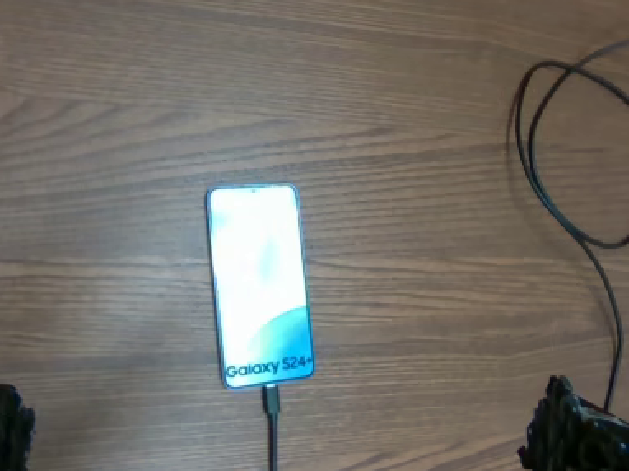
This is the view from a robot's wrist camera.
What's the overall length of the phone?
Roughly 6.2 inches
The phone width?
Roughly 2.9 inches
